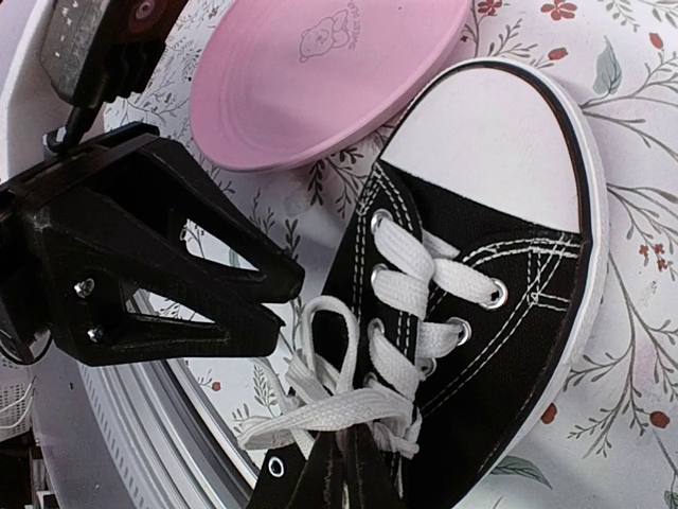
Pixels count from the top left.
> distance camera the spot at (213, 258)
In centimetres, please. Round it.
21
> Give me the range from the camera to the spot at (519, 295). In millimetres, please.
91
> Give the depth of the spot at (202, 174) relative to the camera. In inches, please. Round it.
5
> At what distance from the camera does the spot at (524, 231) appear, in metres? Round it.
0.09
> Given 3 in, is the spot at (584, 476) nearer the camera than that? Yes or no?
no
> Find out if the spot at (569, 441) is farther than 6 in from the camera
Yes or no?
no
